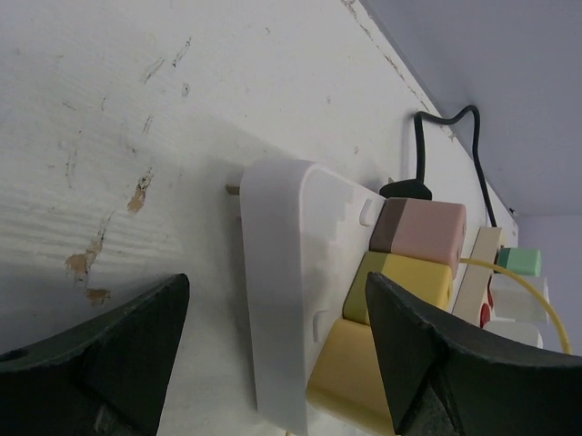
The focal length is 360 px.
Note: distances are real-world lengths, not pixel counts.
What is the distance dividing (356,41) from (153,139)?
0.618ft

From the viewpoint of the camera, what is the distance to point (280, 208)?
0.14 metres

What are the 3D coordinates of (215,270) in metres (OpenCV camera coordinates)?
(-0.038, 0.023, 0.166)

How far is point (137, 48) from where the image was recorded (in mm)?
140

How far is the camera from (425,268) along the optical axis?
17.6 centimetres

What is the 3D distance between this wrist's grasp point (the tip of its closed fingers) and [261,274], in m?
0.008

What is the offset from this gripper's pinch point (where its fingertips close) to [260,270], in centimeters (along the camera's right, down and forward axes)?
(-0.7, -0.4, 0.2)

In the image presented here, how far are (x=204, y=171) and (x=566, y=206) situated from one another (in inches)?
31.00

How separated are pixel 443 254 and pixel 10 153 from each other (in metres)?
0.18

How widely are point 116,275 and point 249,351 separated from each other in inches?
3.13

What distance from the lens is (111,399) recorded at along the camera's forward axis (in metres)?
0.08

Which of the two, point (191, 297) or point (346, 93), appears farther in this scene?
point (346, 93)

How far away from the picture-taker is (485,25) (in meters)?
0.31

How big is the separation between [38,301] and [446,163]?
1.329ft

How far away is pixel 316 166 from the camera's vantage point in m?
0.14

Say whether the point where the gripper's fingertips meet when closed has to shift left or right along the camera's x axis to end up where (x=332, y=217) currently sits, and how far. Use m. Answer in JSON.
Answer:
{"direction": "right", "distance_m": 0.024}

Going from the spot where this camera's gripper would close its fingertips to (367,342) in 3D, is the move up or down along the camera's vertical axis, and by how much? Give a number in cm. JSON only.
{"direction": "down", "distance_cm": 3.1}

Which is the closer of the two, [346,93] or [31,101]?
[31,101]

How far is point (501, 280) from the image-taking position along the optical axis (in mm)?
426

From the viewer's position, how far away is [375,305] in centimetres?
13.2

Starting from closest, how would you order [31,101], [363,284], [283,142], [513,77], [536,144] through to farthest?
[31,101] → [363,284] → [283,142] → [513,77] → [536,144]

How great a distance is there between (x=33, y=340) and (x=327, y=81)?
0.685 ft

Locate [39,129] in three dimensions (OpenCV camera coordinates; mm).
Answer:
(-84, -30, 114)

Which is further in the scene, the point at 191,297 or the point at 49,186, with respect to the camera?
the point at 191,297

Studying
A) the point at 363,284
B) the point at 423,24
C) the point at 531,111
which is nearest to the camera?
the point at 363,284

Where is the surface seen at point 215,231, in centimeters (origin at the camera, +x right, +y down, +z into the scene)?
(-3.8, 0.5, 16.6)

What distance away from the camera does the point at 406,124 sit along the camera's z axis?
1.077 feet
